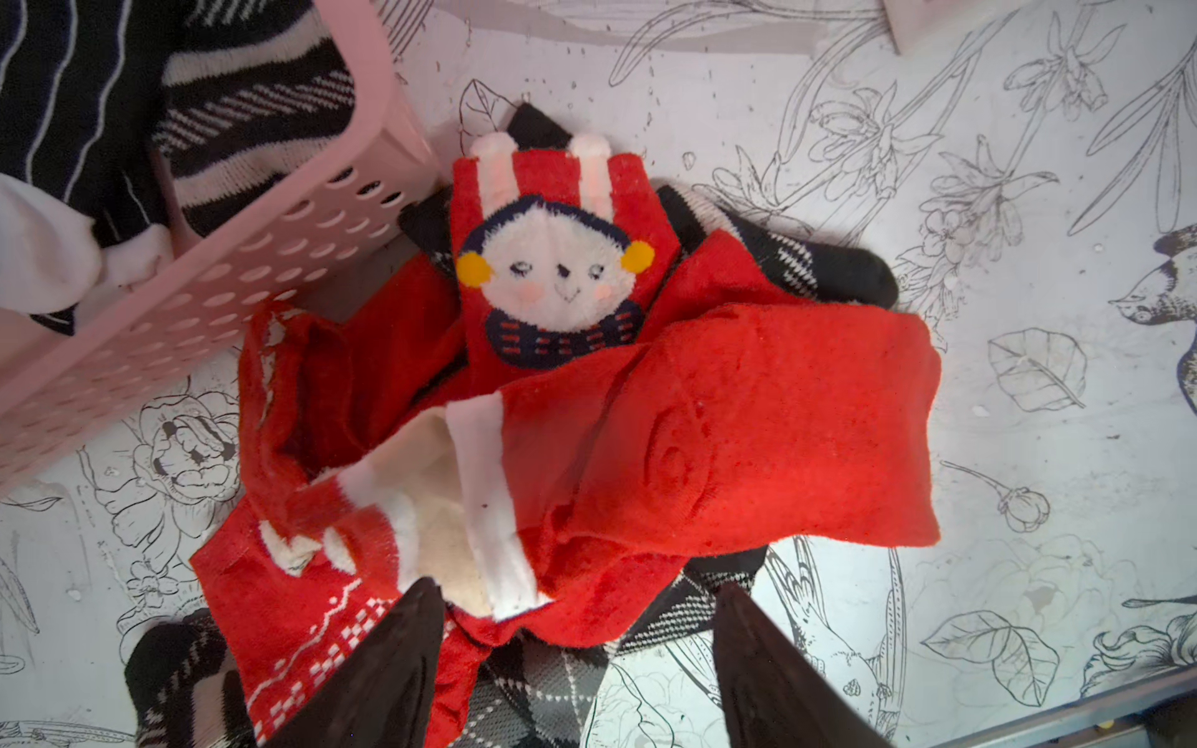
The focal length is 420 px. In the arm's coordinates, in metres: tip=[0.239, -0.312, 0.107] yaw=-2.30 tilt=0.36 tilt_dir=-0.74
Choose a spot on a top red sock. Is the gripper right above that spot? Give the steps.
Top red sock: pixel (558, 272)
Spot straight below the gripper: (578, 530)
Offset right in the picture: about -0.006 m
Offset up in the picture: about 0.075 m
Picture right, in the arm's axes = (cos(yaw), sin(yaw)) = (cos(-2.30), sin(-2.30)) = (-0.666, -0.746)
Picture up, in the arm's axes = (-sin(yaw), cos(yaw)) = (0.746, -0.666)
Move = offset right * picture right + offset up * picture up = -0.006 * (-0.666, -0.746) + 0.075 * (0.746, -0.666) = (0.060, -0.045) m
New position = tip + move = (0.239, -0.312) + (0.060, -0.045) = (0.299, -0.357) m
Distance to move = sqrt(0.060^2 + (-0.045)^2) = 0.075 m
Lined up (within 0.02 m)? 0.075 >= 0.02, so no
